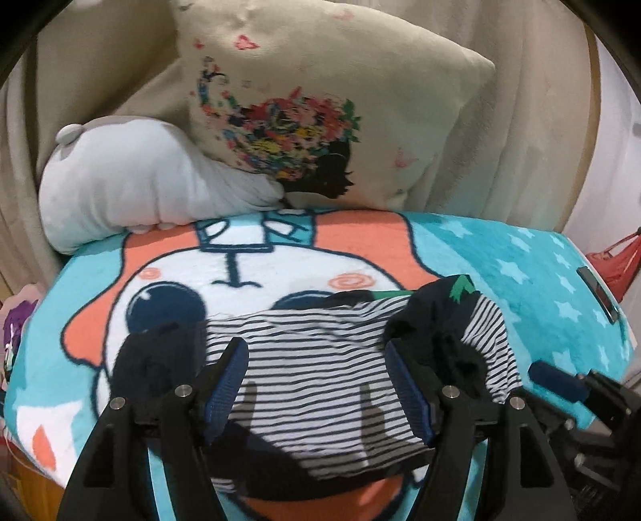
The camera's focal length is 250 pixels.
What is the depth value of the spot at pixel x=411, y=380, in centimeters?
roughly 8.1 cm
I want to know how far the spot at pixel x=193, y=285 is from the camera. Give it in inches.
roughly 9.6 in
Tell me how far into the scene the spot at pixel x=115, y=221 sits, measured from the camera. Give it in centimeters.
roughly 25.9 cm
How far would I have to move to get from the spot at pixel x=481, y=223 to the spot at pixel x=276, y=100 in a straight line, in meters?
roughly 0.386 m
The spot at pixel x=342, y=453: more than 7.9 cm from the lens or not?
yep
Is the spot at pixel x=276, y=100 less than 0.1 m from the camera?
nope
